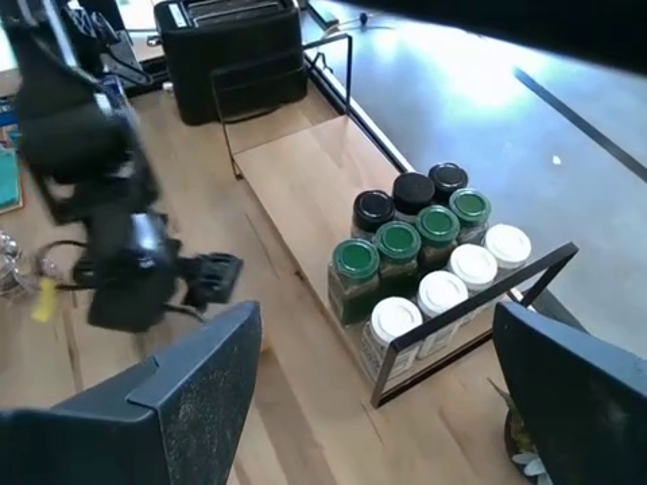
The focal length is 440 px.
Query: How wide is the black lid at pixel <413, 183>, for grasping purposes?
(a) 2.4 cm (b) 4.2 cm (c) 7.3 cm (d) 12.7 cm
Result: b
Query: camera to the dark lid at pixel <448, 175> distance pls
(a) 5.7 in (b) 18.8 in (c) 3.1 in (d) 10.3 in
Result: b
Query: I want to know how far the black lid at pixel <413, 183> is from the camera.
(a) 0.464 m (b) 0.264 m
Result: a
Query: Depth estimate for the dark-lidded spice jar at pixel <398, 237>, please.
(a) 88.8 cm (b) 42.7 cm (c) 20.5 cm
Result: b
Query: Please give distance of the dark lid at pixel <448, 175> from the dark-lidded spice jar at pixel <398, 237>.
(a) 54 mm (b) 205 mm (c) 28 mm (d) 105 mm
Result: d
